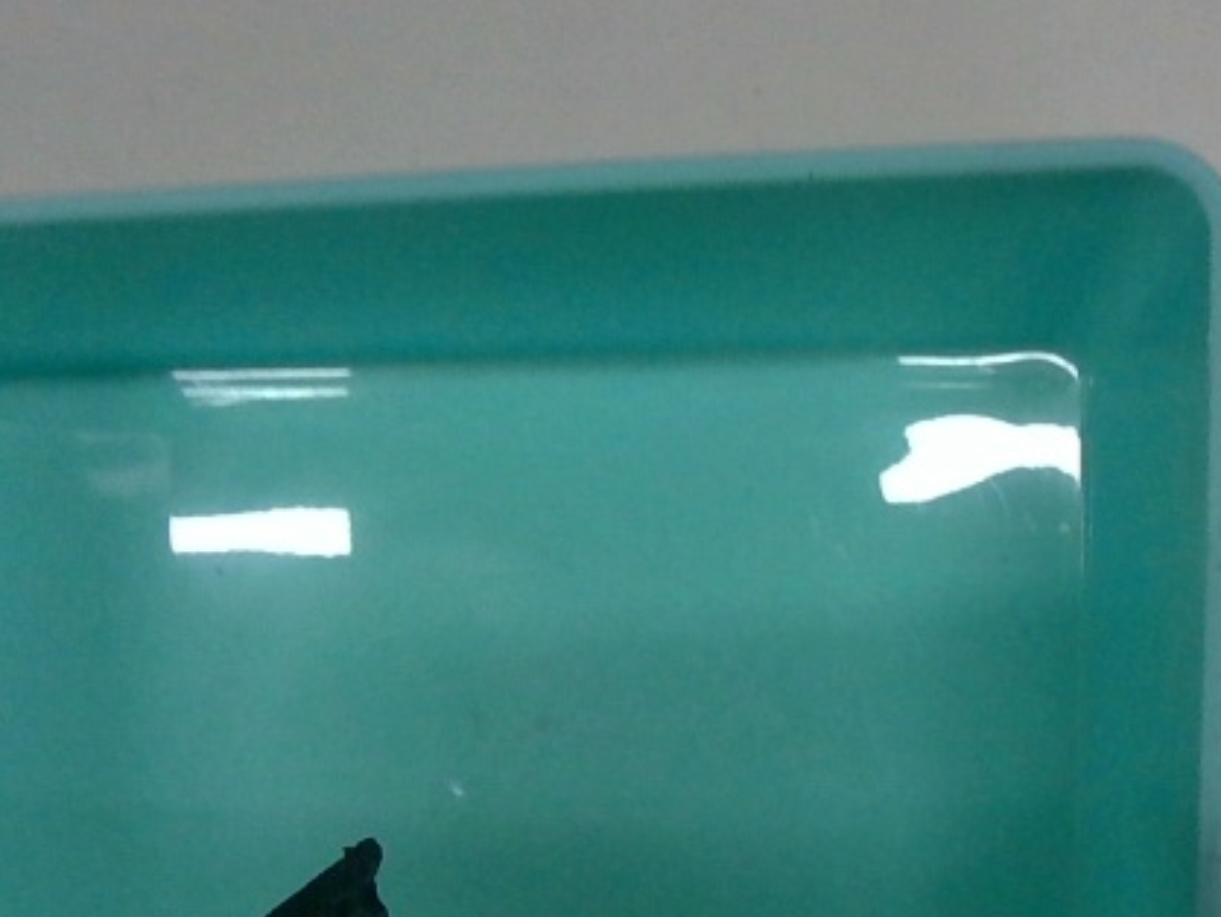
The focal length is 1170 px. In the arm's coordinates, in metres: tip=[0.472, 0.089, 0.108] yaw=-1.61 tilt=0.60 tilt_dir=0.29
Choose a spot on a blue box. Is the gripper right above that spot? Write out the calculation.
Blue box: at (565, 667)
Spot straight below the gripper: (967, 760)
Error right in the image ~ -0.095 m
Error up in the image ~ 0.020 m
Image right, in the arm's axes = (cos(yaw), sin(yaw)) = (cos(-1.61), sin(-1.61)) = (-0.039, -0.999)
Image up, in the arm's axes = (-sin(yaw), cos(yaw)) = (0.999, -0.039)
Move = error right * image right + error up * image up = -0.095 * (-0.039, -0.999) + 0.020 * (0.999, -0.039) = (0.024, 0.094) m
Target = tip + move = (0.472, 0.089) + (0.024, 0.094) = (0.496, 0.183) m
Length of the move = sqrt(0.024**2 + 0.094**2) = 0.097 m
Lined up (within 0.02 m)? 0.097 >= 0.02, so no
